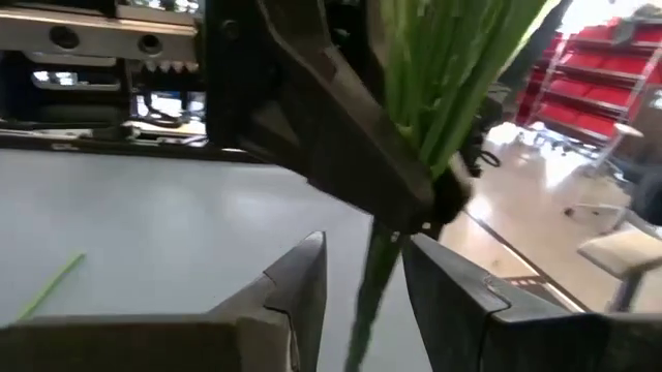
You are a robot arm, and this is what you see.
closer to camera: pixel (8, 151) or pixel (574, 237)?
Pixel (8, 151).
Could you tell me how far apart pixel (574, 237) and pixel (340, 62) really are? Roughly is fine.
About 113 in.
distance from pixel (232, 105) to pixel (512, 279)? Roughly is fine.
About 80 in.
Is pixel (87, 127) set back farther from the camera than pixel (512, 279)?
No.
